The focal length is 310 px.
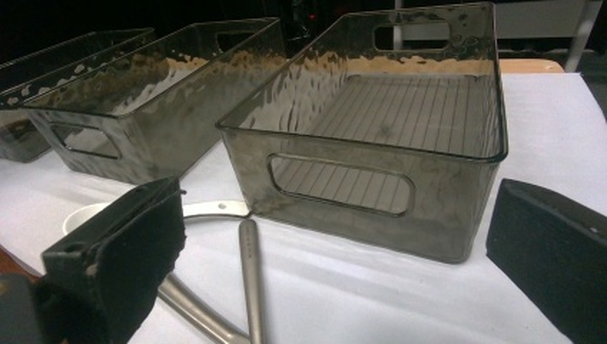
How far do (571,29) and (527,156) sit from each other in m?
1.712

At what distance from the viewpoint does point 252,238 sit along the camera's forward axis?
21.1 centimetres

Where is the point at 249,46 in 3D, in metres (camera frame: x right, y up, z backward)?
(-0.059, 0.139, -0.346)

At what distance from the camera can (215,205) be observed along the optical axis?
9.10 inches

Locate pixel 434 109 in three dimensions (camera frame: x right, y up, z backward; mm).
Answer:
(130, 61, -306)

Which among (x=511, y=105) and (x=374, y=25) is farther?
(x=374, y=25)

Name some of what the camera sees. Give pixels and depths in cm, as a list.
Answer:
- metal handle [251, 280]: 18.5 cm

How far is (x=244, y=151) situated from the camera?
19.0cm

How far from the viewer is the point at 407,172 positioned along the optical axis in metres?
0.150

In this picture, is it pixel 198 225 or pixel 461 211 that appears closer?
pixel 461 211

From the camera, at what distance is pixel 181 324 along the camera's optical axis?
175 mm

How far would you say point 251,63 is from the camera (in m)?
0.354

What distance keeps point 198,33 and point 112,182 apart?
0.270m

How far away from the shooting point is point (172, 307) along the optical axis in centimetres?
18.3

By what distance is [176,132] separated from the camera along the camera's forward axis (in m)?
0.273

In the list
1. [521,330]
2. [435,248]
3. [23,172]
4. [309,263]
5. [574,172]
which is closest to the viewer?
[521,330]

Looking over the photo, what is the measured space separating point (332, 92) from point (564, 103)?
223 millimetres

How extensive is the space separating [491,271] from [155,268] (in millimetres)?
172
